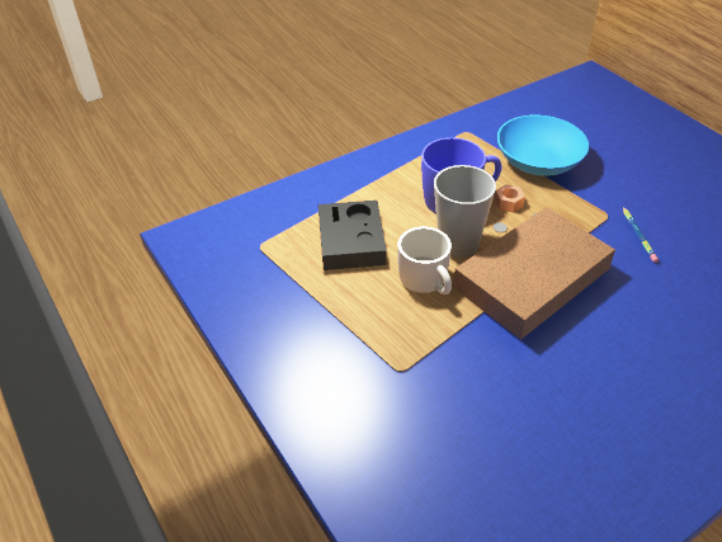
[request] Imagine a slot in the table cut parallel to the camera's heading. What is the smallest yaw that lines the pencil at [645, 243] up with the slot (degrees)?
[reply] 6 deg
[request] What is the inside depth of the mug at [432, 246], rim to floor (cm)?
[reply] 5.1 cm
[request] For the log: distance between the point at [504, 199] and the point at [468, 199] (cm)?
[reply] 8.3 cm
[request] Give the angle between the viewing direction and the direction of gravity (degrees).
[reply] 45 deg
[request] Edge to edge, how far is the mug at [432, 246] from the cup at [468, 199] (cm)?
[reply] 1.4 cm
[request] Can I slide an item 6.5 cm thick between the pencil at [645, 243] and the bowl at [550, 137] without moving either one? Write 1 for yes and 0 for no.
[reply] 1
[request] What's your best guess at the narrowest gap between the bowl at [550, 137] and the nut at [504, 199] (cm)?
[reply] 3.6 cm
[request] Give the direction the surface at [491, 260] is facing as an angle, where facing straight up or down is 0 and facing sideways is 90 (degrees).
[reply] 0 deg
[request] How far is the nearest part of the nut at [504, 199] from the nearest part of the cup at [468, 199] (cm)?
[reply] 6.9 cm
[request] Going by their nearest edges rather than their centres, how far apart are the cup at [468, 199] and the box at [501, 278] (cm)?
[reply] 2.3 cm
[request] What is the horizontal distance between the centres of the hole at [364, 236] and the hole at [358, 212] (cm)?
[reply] 5.4 cm
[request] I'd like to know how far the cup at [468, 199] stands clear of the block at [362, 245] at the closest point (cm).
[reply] 7.6 cm
